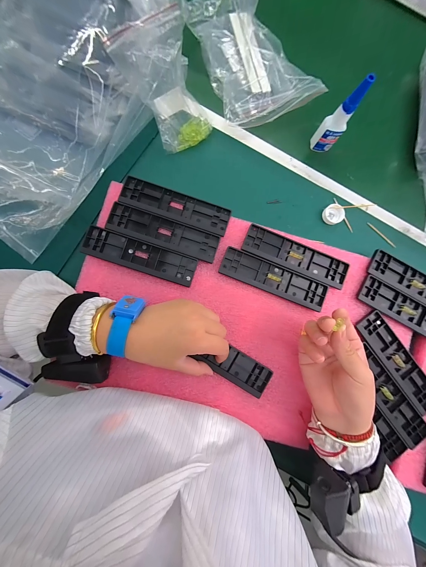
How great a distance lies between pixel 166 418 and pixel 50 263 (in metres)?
0.279

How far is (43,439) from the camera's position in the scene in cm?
18.6

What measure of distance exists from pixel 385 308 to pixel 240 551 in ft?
1.089

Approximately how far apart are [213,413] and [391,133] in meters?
0.573

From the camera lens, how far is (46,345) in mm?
220

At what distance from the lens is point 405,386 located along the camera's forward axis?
0.303 metres

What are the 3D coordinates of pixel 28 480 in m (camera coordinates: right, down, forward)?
(-0.145, 0.154, 0.163)

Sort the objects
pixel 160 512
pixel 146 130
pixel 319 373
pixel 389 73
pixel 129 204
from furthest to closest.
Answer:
pixel 389 73, pixel 146 130, pixel 129 204, pixel 319 373, pixel 160 512

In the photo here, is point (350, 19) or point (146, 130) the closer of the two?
point (146, 130)

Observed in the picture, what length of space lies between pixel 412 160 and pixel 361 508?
525 mm

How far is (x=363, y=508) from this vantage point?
0.231 meters

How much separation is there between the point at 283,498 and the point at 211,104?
25.09 inches

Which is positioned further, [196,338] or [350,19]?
[350,19]

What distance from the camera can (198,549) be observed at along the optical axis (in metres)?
0.157

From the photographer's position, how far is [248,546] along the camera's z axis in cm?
17.7

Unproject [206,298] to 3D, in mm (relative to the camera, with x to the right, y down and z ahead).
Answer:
(-10, 21, 303)

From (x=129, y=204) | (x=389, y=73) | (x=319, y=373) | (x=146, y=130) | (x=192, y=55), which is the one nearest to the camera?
(x=319, y=373)

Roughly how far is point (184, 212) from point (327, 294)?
0.802 feet

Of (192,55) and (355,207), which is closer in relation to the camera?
(355,207)

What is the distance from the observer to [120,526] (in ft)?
0.497

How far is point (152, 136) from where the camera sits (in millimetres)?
337

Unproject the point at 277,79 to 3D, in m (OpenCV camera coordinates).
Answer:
(0.101, -0.319, 0.327)

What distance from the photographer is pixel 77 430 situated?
20.8cm
